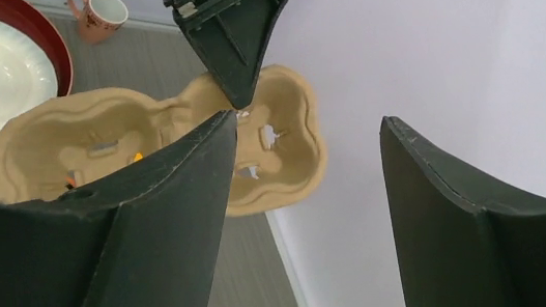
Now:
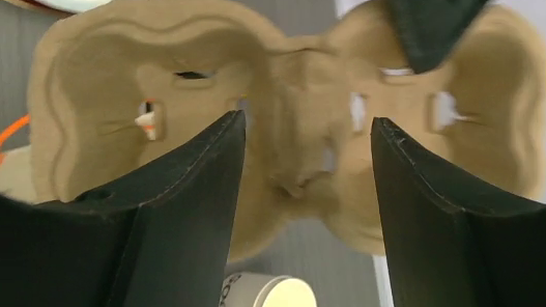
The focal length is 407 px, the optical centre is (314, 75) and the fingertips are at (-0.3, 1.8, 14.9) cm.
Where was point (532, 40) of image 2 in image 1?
[297, 78]
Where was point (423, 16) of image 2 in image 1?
[230, 74]
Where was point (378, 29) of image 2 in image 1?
[210, 88]
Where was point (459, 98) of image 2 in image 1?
[275, 124]
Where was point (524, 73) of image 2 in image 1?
[300, 96]
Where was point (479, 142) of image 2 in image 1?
[290, 145]
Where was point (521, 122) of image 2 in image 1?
[308, 122]
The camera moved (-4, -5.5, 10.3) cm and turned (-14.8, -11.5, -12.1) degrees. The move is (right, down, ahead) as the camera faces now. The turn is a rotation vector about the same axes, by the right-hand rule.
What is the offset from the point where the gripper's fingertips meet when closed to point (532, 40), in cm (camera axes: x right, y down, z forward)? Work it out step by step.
Same point in image 1: (297, 78)
Lens distortion: small
Corrected for the turn = (297, 78) rotated by (14.8, 11.5, 12.1) degrees = (391, -24)
Disparity in x = 391 - 532 = -141 px
Pixels from centre = 391 - 314 = 77 px
Depth = (focal length × move right - pixels from centre × move ahead) / disparity = (407 × (-4) - 77 × 10.3) / (-141) = (-1628 - 793.1) / (-141) = -2421.1 / (-141) = 17.2 cm
Right of the camera = (x - centre x) × depth / focal length = (532 - 314) × 17.2 / 407 = 9.2 cm
Down from the camera = (y - centre y) × depth / focal length = (40 - 75) × 17.2 / 407 = -1.5 cm
Offset = (right, down, depth) - fingertips = (9.2, -1.5, 17.2) - (-0.3, 1.8, 14.9) = (9.5, -3.3, 2.3) cm
Is that point where the fingertips would close? no
